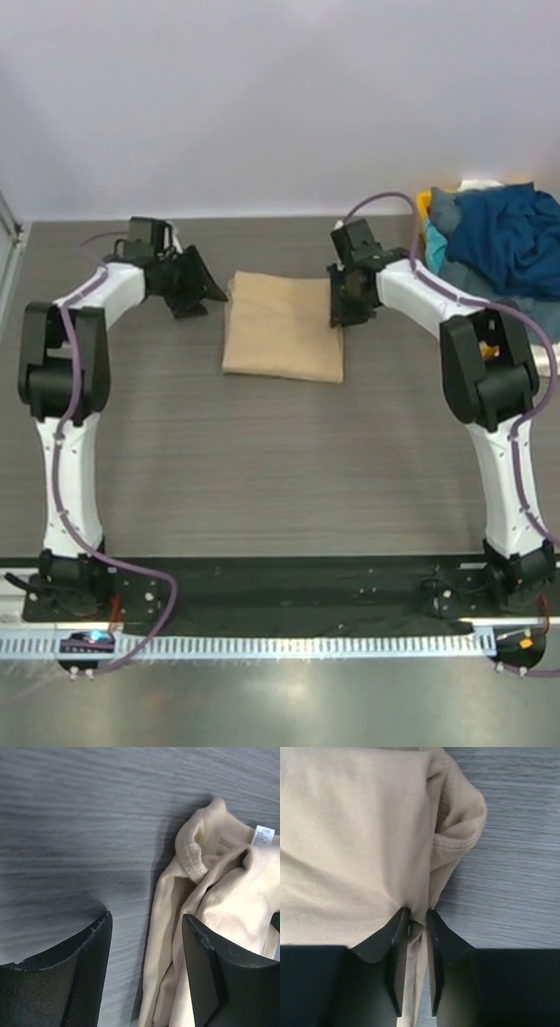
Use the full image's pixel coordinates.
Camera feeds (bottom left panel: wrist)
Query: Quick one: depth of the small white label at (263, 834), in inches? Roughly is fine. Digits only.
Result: 8
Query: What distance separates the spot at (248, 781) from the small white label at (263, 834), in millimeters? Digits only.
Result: 46
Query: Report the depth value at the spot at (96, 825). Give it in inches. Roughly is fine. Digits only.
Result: 5
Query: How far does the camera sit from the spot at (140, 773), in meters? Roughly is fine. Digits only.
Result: 0.13
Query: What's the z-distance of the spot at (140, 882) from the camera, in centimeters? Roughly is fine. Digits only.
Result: 16
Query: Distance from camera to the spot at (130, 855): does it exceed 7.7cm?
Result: yep
